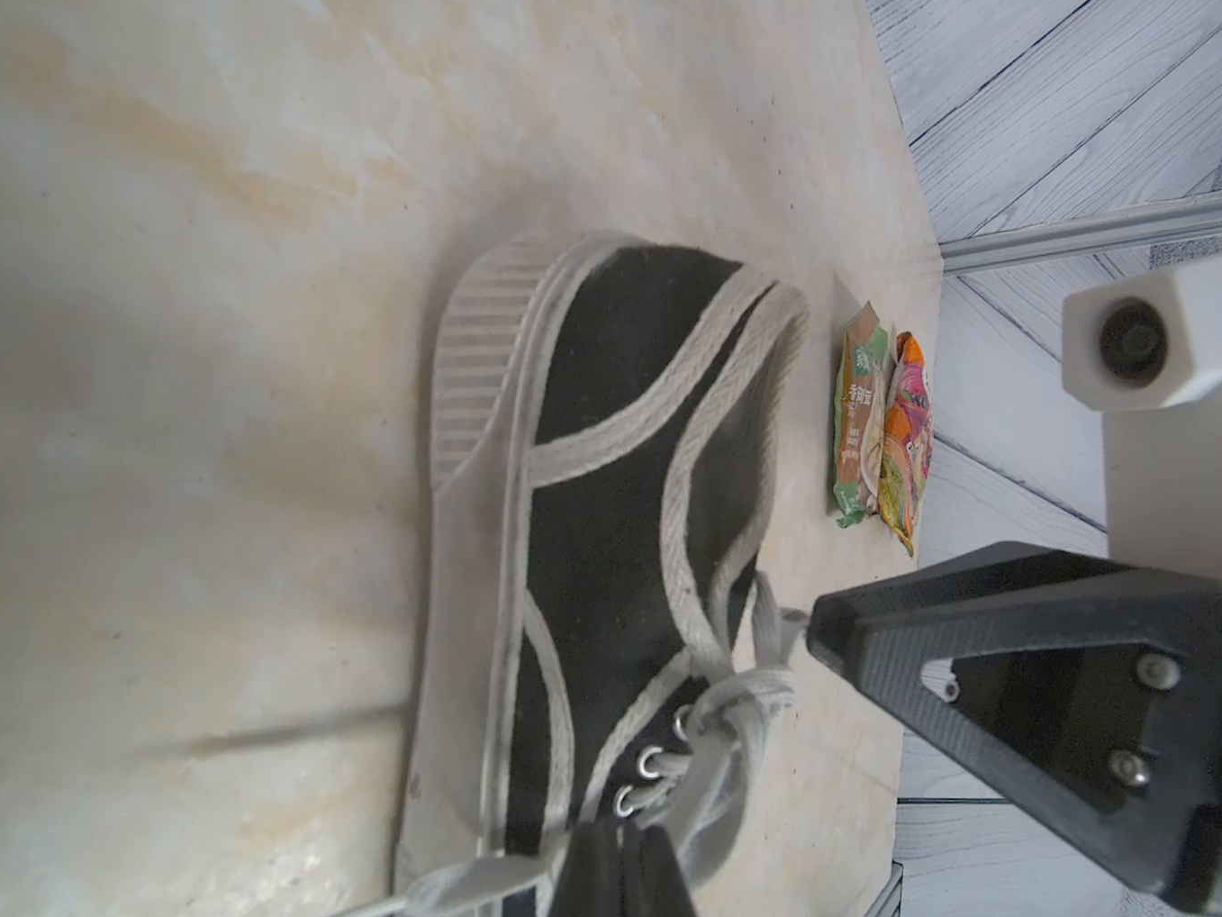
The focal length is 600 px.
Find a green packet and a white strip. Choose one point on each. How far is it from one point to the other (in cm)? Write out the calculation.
Green packet: pixel (865, 358), depth ≈ 44.6 cm
White strip: pixel (583, 451), depth ≈ 11.9 cm
Gap across the image ≈ 21.6 cm
Depth gap = 44.6 − 11.9 = 32.7 cm
Total distance = √(gap across the image² + depth gap²) = √(21.6² + 32.7²) = 39.2 cm
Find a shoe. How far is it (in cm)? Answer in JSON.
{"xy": [613, 346], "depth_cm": 12.2}
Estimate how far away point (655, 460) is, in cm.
12.4
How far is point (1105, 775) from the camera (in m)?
0.132
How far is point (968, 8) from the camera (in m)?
0.474
